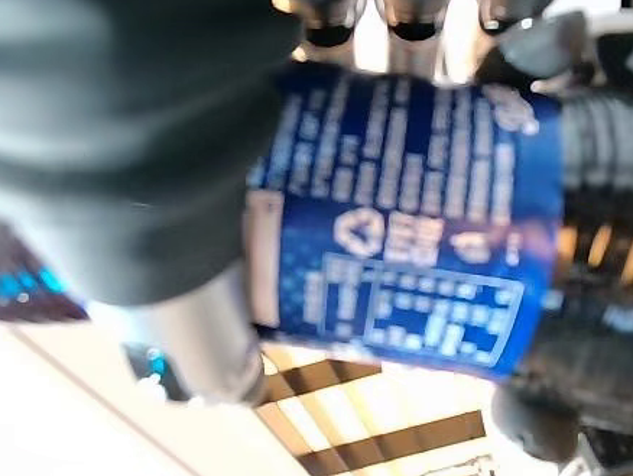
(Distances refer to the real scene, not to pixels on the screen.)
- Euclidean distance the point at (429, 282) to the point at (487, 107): 1.3 in
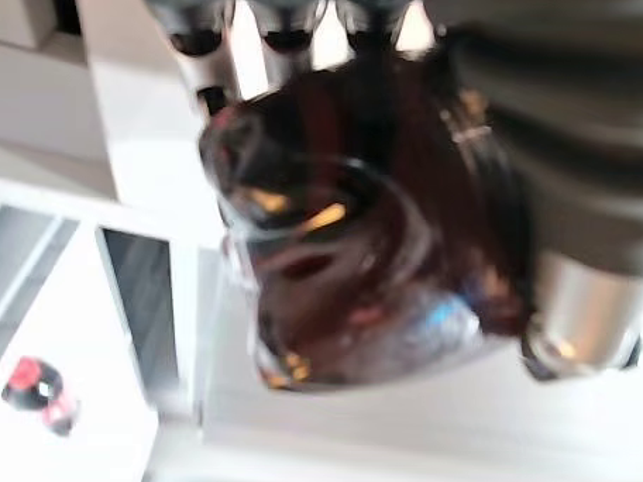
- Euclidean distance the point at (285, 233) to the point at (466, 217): 1.5 in
